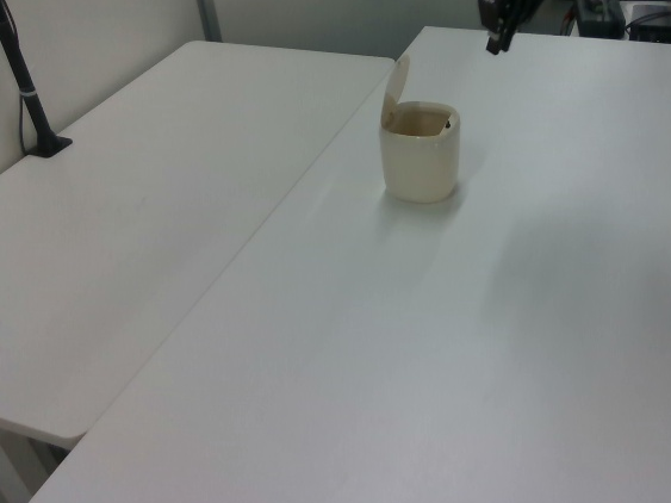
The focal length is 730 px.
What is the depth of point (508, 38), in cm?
109.5
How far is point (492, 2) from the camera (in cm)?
100.2
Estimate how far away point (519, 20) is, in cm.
107.2
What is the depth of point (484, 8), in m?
1.021
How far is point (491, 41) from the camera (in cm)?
107.8
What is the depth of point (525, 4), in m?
1.048
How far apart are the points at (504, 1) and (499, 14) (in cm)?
2.9
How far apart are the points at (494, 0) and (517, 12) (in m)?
0.072
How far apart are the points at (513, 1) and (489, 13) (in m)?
0.040
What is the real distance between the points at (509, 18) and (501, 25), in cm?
1.7
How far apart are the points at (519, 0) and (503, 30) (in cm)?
5.0
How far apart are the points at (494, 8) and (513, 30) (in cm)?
8.5
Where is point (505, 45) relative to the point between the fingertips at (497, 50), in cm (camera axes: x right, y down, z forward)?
1.2, -0.6, -0.3
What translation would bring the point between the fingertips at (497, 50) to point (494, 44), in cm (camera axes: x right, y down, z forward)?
-1.0, -0.2, -2.8
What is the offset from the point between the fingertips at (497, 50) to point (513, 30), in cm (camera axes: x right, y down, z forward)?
2.0, -2.5, -2.1
